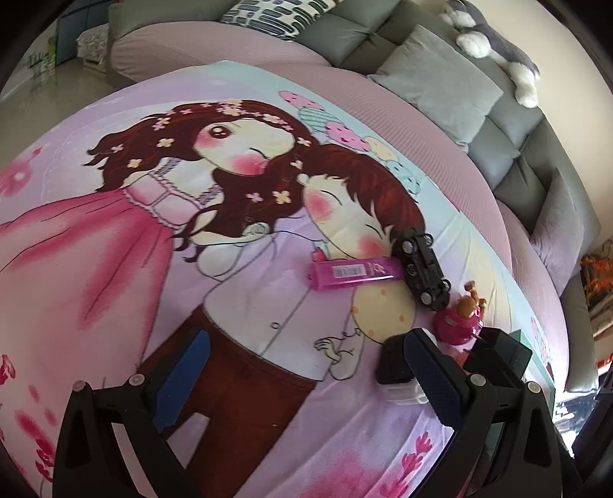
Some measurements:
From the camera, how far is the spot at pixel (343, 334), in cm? 15 cm
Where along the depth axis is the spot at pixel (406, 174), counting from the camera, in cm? 27 cm
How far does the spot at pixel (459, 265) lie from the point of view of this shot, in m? 0.23 m
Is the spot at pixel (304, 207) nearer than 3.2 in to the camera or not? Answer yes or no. no
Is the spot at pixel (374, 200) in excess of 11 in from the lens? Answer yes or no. no
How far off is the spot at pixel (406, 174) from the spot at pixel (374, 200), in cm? 11 cm
